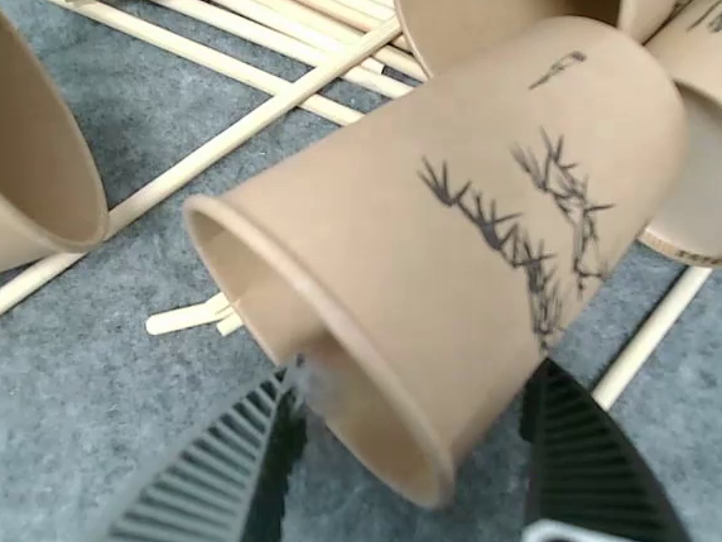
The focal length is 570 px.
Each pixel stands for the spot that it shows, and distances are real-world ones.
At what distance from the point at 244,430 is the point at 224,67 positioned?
12.3cm

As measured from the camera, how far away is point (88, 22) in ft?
0.600

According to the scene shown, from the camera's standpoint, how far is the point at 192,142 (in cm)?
17.4

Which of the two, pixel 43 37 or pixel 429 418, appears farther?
pixel 43 37

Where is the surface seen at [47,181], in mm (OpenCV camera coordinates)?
(-82, -23, 148)

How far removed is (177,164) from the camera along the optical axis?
17.1 centimetres

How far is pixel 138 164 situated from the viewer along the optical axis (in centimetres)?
17.1

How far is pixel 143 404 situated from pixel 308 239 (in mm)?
95

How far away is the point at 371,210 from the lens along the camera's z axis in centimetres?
8.8

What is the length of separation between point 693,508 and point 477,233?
117mm

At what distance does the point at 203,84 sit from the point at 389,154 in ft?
0.355

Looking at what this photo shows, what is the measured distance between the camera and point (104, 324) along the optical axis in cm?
15.7

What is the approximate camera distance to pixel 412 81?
18.8 centimetres

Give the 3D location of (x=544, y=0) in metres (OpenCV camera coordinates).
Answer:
(0.059, -0.087, 0.186)

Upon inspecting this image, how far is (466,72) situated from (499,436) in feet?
0.313

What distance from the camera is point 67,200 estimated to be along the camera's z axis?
14.8 centimetres

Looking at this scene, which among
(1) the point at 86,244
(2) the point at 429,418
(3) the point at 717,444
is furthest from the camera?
(3) the point at 717,444

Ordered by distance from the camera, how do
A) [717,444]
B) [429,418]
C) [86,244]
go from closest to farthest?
[429,418]
[86,244]
[717,444]

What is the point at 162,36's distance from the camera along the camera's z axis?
18.0cm

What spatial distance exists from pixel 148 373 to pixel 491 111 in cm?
11.1

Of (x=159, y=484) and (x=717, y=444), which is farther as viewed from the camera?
(x=717, y=444)

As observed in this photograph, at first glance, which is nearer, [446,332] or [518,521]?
[446,332]

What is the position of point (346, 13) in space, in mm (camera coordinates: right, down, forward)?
(-5, -84, 188)
